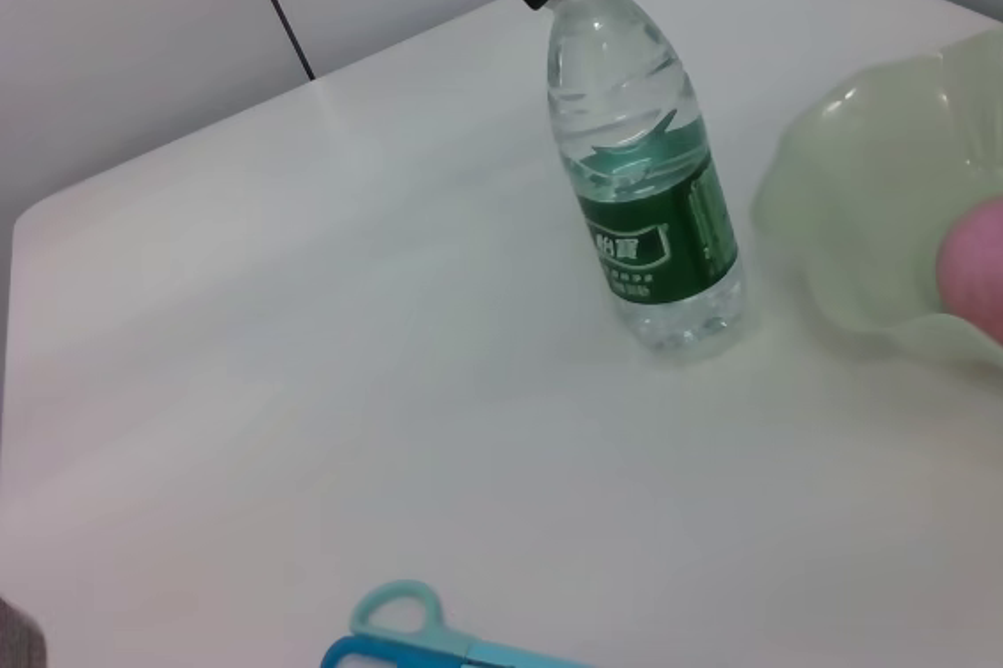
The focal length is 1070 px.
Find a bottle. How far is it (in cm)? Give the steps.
Location: (628, 126)
Endpoints: (562, 160), (700, 114)
Size in pixels = √((700 − 562)² + (160 − 114)²) = 145 px
Actual size ≈ 5.8 cm
Depth = focal length × actual size ÷ size in pixels = 1070 × 5.8 ÷ 145 = 42.8 cm
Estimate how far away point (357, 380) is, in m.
0.523
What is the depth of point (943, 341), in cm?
38.7
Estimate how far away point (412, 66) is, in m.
0.805
